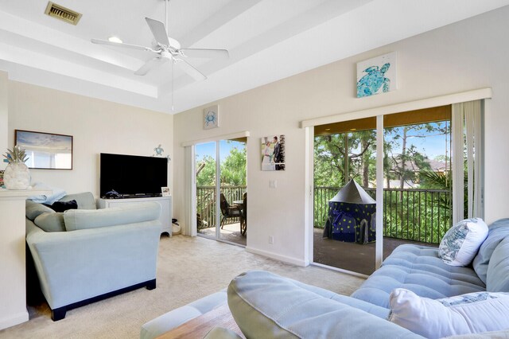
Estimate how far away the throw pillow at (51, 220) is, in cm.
217.2
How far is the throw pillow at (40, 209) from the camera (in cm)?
250.6
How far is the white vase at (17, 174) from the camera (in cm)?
202.7
